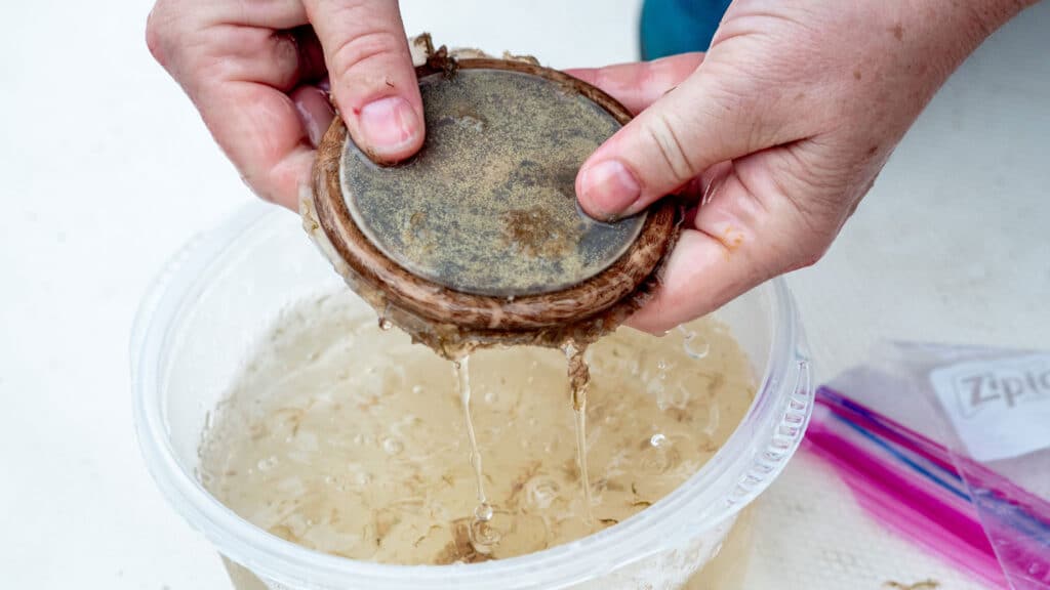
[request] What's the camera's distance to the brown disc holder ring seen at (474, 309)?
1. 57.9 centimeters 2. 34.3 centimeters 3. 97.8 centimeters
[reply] 2
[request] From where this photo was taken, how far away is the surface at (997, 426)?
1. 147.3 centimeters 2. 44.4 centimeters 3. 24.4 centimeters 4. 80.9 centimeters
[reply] 2
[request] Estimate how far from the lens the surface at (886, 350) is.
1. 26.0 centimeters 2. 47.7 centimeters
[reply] 2
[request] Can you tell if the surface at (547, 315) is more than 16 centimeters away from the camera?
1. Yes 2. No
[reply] 1
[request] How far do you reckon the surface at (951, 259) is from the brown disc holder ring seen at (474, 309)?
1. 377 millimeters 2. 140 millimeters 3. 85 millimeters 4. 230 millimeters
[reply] 4
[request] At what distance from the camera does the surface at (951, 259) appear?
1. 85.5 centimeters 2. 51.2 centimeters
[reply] 2
